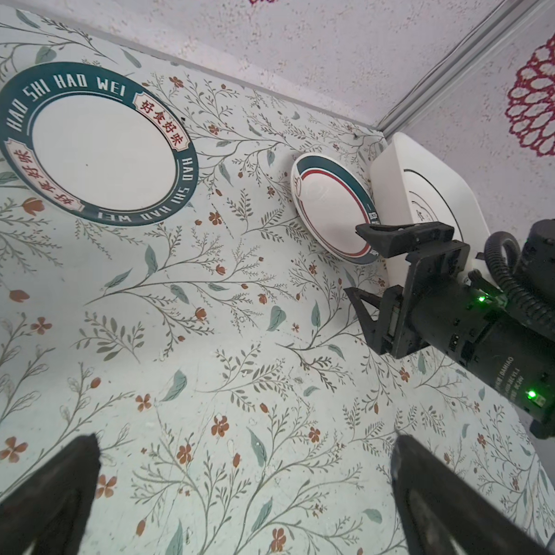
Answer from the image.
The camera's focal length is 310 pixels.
TCP to the black cylindrical motor near <498, 351> along tool axis (cm):
10.1
measured fingertip distance to the ribbed black hose near <547, 317> (cm):
18.7
the black cylindrical motor near <498, 351> L-R distance from jaws (cm):
right 16.8
